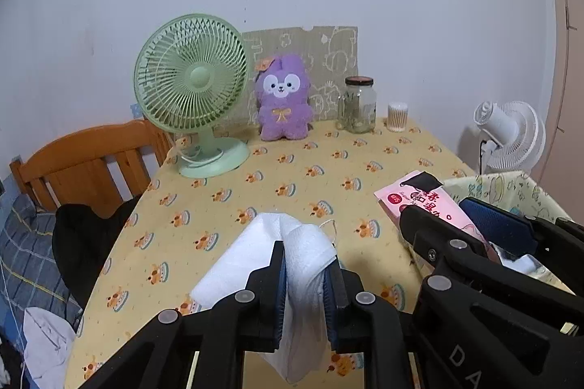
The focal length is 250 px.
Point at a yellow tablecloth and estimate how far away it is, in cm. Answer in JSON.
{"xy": [298, 168], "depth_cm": 50.2}
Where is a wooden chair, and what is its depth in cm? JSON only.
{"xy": [91, 160], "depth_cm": 64.1}
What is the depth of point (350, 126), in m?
0.628
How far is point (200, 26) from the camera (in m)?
0.331
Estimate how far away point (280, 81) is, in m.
0.580
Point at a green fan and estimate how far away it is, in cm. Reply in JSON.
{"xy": [195, 91], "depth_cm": 37.0}
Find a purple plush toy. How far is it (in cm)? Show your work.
Position in the image: (284, 103)
Opposite edges: (257, 100), (308, 96)
Size in pixels = √((308 − 257)² + (100 − 96)²) = 51 px
True size ≈ 12.9 cm
Depth = focal length × true size ÷ size in pixels = 250 × 12.9 ÷ 51 = 63.2 cm
